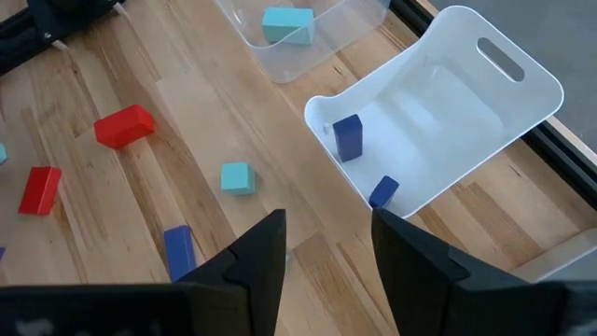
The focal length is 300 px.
**Out of reach or not: with a 400mm straight-line reach from the fingertips, is the purple block near (349, 126) out of reach? Yes or no?**
No.

**Which is farther from the robot gripper's fingertips: the red block near (127, 125), or the teal cube near (237, 177)?**
The red block.

